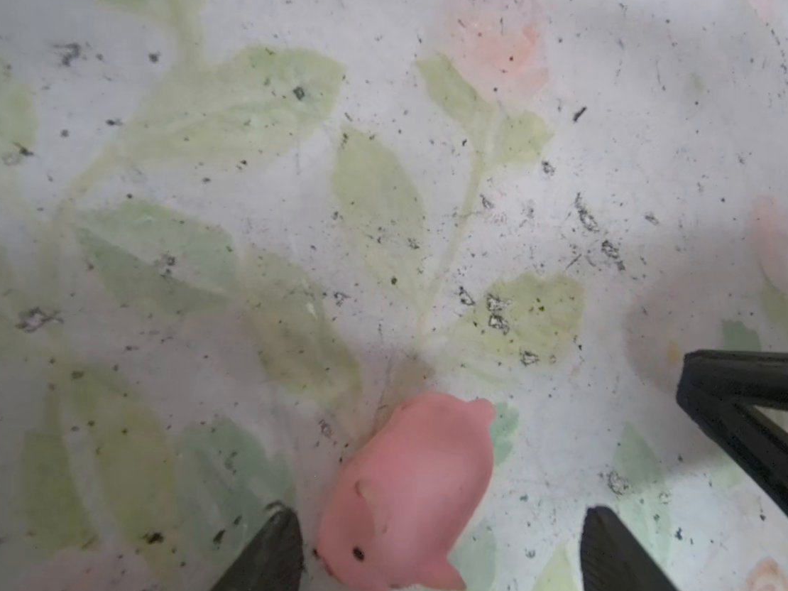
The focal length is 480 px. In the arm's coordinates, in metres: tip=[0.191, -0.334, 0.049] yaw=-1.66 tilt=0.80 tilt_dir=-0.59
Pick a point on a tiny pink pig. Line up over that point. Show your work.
Tiny pink pig: pixel (408, 497)
Spot straight below the gripper: (419, 528)
Offset right in the image ~ -0.003 m
Offset up in the image ~ 0.006 m
Image right, in the arm's axes = (cos(yaw), sin(yaw)) = (cos(-1.66), sin(-1.66)) = (-0.089, -0.996)
Image up, in the arm's axes = (-sin(yaw), cos(yaw)) = (0.996, -0.089)
Move = offset right * image right + offset up * image up = -0.003 * (-0.089, -0.996) + 0.006 * (0.996, -0.089) = (0.006, 0.002) m
Goal = tip + move = (0.191, -0.334) + (0.006, 0.002) = (0.197, -0.332) m
Distance to move = sqrt(0.006**2 + 0.002**2) = 0.006 m
Lined up before moving (within 0.02 m)? 0.006 < 0.02, so yes
